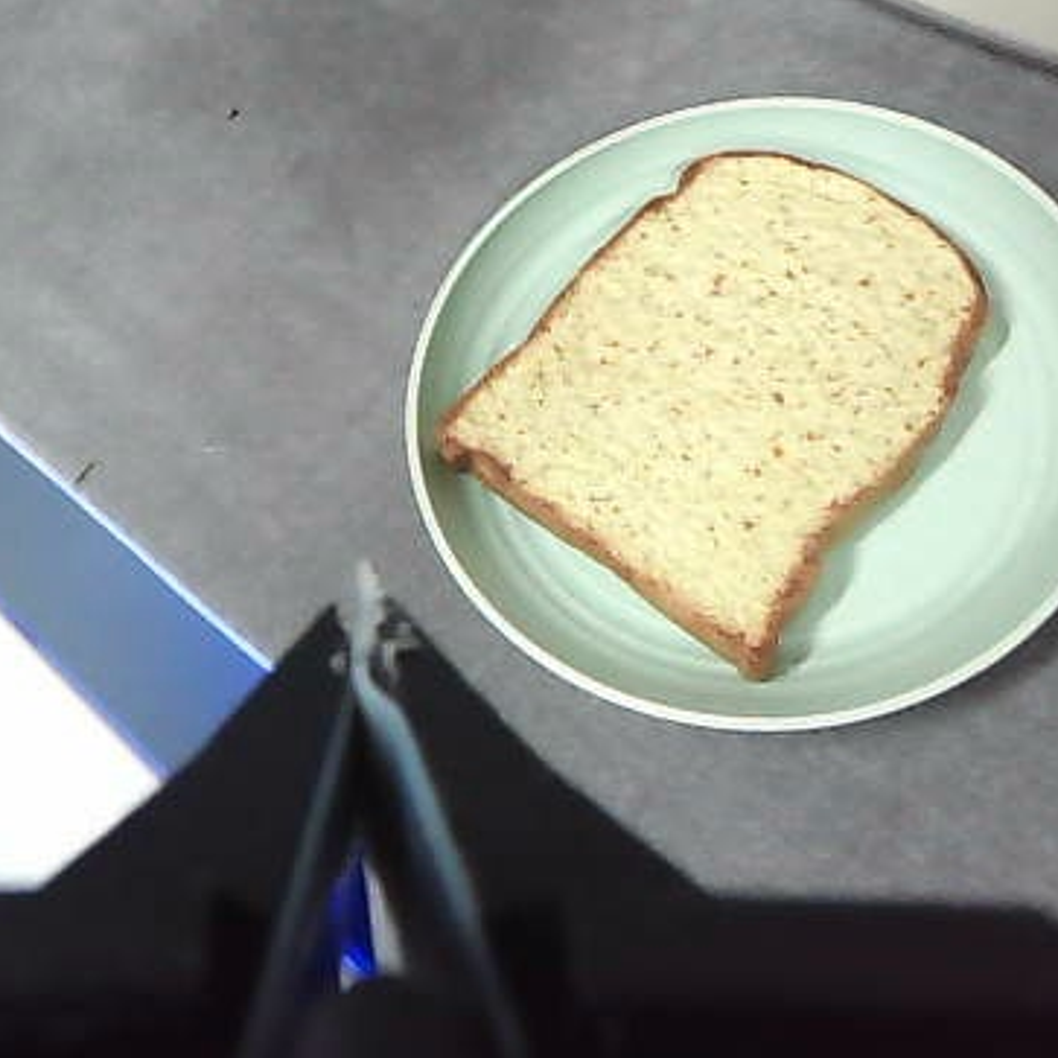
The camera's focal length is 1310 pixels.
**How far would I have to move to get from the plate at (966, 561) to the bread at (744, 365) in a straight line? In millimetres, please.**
78 mm.

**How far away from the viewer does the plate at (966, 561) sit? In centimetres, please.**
35.4 cm.

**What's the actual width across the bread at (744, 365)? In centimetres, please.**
11.1 cm.

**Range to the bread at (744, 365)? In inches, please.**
15.0 in.

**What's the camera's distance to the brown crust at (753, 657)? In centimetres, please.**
34.6 cm.

